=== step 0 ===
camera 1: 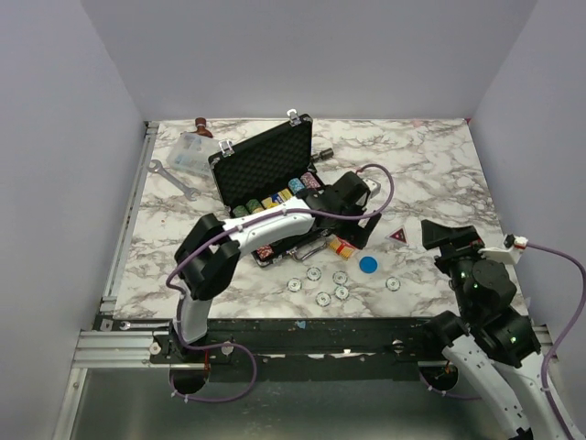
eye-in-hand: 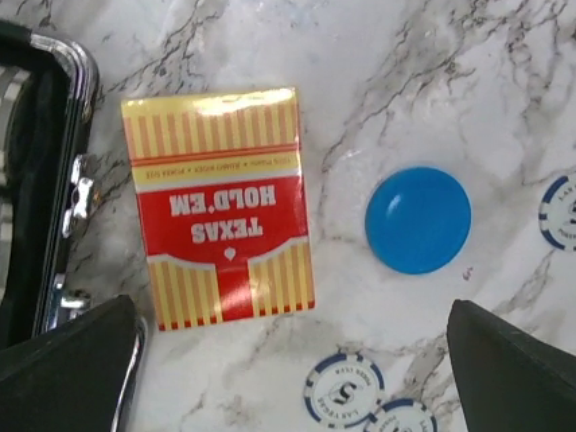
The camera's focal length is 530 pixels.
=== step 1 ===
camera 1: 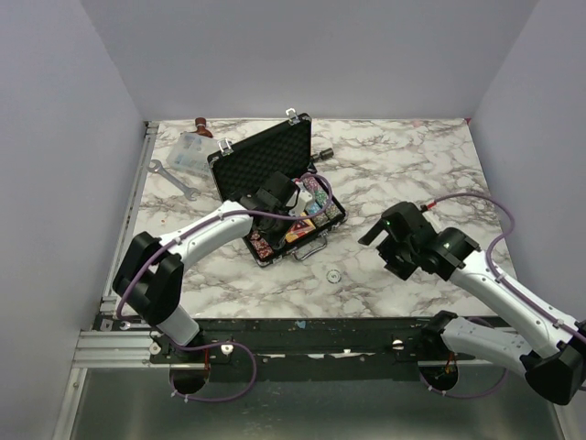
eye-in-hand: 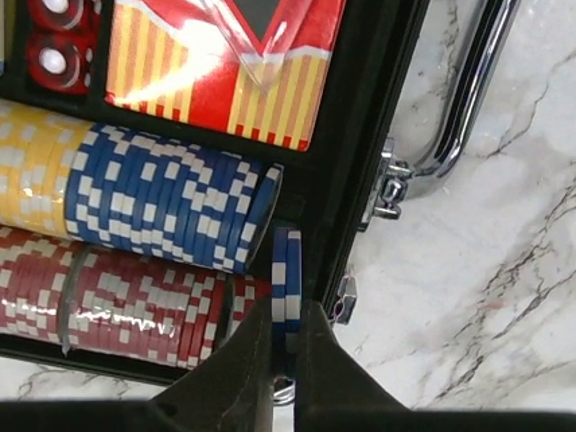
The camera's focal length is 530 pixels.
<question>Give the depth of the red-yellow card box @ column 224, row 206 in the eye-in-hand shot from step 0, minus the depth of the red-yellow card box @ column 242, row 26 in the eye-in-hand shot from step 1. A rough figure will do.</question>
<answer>6 cm</answer>
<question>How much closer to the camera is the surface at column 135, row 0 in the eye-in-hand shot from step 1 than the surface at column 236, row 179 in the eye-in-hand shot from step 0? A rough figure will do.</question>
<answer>5 cm</answer>
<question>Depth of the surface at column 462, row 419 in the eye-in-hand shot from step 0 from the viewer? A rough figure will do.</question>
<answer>27 cm</answer>
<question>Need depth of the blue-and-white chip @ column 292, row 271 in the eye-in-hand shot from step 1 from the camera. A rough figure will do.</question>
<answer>13 cm</answer>
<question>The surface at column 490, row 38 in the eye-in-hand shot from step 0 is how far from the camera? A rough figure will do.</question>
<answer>23 cm</answer>
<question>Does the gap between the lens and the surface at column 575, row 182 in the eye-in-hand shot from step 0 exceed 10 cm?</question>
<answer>yes</answer>
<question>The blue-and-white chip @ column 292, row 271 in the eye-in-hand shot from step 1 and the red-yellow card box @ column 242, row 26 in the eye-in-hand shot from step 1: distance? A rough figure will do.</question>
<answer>7 cm</answer>
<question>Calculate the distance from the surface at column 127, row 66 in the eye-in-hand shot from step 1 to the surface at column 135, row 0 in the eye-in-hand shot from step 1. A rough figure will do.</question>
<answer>2 cm</answer>
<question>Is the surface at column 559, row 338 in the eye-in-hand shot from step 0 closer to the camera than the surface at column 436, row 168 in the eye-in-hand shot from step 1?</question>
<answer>no</answer>
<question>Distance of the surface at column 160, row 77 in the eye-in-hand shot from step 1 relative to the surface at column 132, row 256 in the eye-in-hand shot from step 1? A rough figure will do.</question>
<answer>6 cm</answer>
